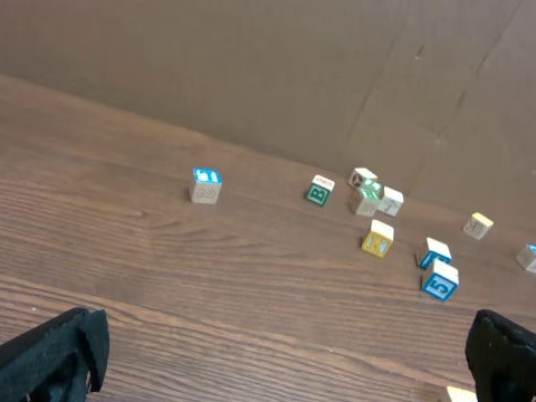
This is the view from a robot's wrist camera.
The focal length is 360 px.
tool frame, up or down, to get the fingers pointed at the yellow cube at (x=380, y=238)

down

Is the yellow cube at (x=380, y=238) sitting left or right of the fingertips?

right

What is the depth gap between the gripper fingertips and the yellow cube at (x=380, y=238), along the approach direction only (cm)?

31.0

